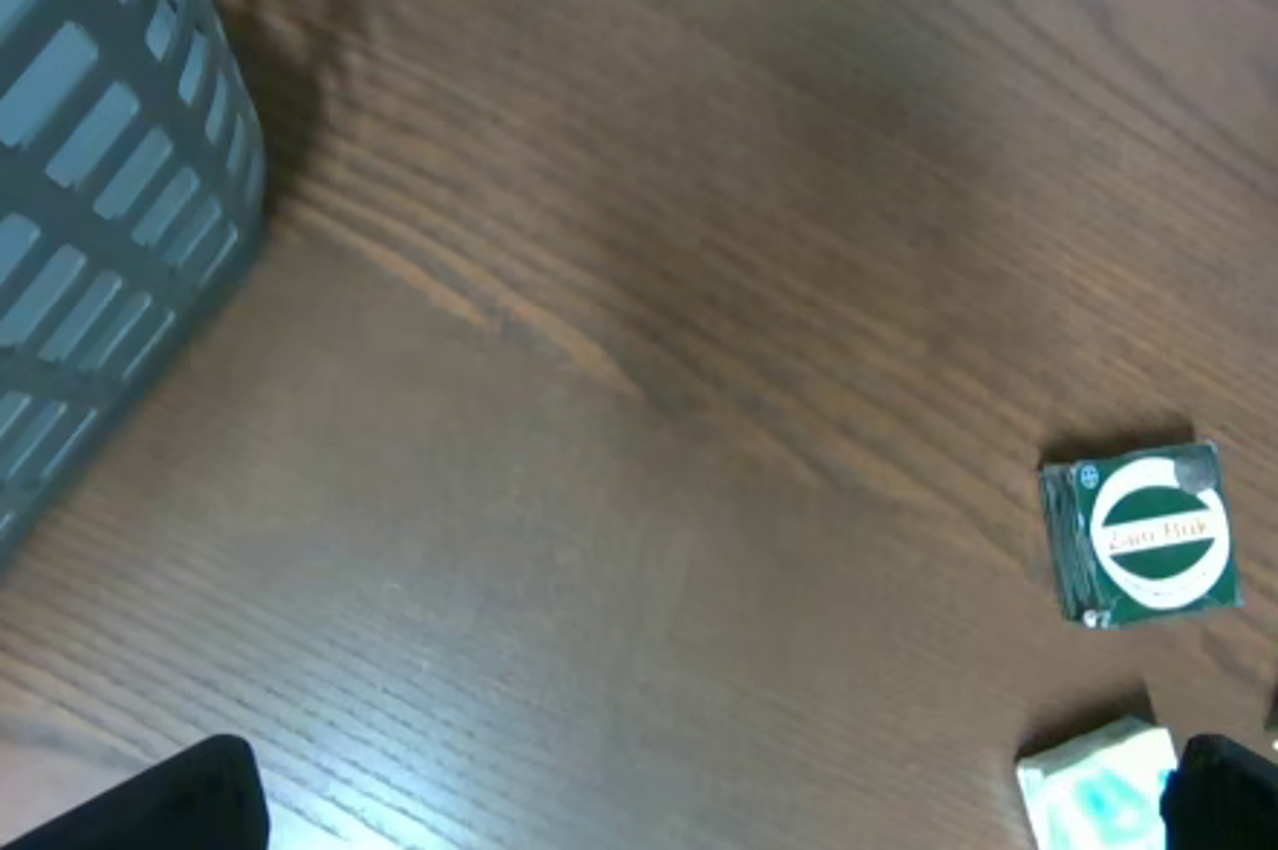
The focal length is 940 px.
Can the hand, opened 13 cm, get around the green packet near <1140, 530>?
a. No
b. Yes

b.

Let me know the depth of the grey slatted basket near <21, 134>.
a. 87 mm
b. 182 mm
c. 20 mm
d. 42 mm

b.

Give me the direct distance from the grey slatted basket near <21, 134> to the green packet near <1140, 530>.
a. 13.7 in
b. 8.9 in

a.

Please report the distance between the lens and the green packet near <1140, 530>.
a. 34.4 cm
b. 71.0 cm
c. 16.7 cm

a.

